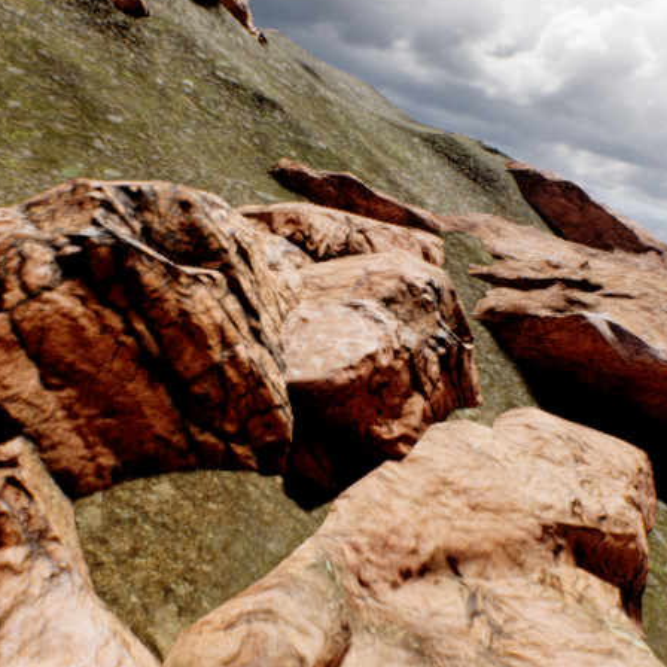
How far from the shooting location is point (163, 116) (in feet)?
126

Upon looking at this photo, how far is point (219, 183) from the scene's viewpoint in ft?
115

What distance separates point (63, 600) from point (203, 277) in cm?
1161

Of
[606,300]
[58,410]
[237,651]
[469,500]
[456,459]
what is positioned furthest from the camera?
[606,300]

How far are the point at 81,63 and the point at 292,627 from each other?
42.9 meters

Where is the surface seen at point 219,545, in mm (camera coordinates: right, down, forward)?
(-3955, 7303, 16582)

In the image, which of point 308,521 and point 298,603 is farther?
point 308,521

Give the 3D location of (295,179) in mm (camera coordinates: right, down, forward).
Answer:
(-3443, -13878, 42320)

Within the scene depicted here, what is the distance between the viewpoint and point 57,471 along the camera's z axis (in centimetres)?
1530

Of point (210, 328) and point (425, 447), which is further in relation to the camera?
point (425, 447)

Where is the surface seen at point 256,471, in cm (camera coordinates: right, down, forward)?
(-315, 558, 1953)

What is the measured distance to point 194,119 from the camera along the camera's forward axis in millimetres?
41581

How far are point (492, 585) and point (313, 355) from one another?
12.1 meters

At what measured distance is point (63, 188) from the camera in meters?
19.2

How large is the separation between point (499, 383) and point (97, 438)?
27.1 metres

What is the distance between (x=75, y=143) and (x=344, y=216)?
62.2 feet

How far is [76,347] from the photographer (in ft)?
52.3

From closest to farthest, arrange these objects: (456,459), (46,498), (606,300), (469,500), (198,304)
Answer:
(46,498) → (198,304) → (469,500) → (456,459) → (606,300)

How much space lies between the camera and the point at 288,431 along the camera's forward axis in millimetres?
20370

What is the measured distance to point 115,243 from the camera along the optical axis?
17047mm

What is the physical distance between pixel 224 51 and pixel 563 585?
60175 millimetres

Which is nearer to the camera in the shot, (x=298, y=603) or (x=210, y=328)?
(x=298, y=603)

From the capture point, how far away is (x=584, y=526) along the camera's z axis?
73.1 ft
